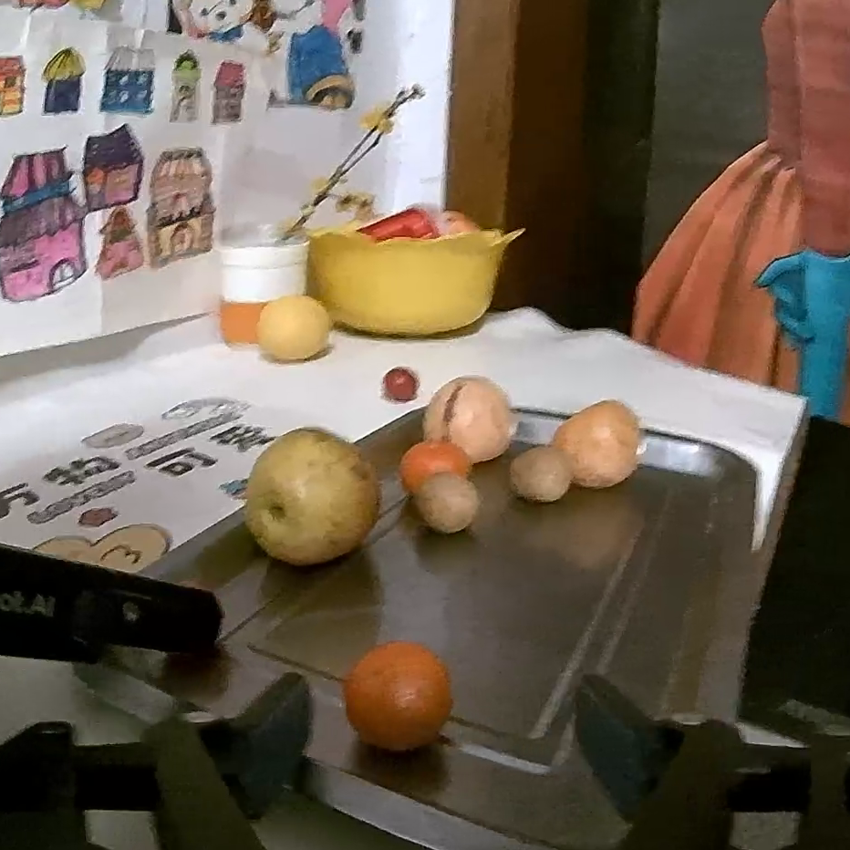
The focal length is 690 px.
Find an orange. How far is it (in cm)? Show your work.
Position in the image: (397, 695)
Edge pixels: (386, 643), (409, 751)
Size in pixels = sqrt((409 - 386)**2 + (751 - 643)**2) = 110 px
Actual size ~ 2.9 cm
Depth = focal length * actual size / size in pixels = 690 * 2.9 / 110 = 18.2 cm
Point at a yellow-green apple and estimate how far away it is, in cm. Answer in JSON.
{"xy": [313, 494], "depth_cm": 24.3}
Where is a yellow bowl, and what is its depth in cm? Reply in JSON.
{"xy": [404, 275], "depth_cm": 56.9}
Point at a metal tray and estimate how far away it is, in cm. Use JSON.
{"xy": [527, 590], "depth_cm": 26.1}
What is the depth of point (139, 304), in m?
0.509
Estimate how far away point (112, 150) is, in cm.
42.4
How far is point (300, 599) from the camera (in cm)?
25.1
